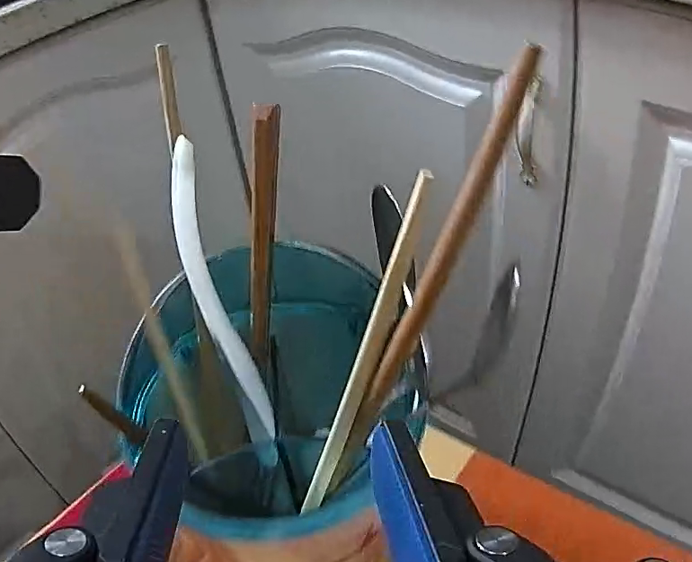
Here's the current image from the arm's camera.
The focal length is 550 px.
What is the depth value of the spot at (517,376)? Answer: 65.3 cm
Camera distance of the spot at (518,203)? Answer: 51.6 cm
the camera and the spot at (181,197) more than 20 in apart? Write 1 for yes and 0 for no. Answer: 0
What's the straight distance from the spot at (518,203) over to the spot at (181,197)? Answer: 39.5 cm
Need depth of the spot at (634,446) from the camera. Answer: 57.6 cm
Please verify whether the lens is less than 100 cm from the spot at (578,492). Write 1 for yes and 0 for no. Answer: 1
